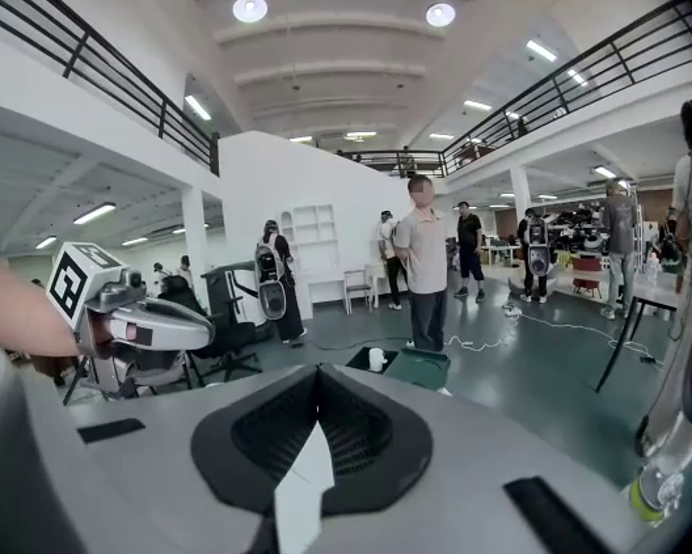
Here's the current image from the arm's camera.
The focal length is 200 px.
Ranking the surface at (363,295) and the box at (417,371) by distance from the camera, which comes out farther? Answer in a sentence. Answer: It would be the surface at (363,295).
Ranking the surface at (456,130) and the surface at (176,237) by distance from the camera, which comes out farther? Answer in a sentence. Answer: It would be the surface at (456,130).
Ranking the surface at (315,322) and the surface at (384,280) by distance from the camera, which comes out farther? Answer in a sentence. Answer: It would be the surface at (384,280).
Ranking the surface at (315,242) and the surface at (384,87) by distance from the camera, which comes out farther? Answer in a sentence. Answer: It would be the surface at (384,87).
